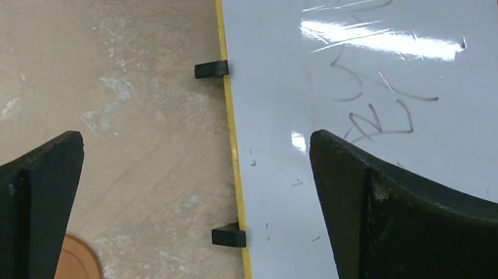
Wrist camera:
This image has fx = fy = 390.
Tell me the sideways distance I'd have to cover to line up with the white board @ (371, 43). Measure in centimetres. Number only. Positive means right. 13.3
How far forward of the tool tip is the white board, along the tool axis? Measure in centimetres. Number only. 13.3
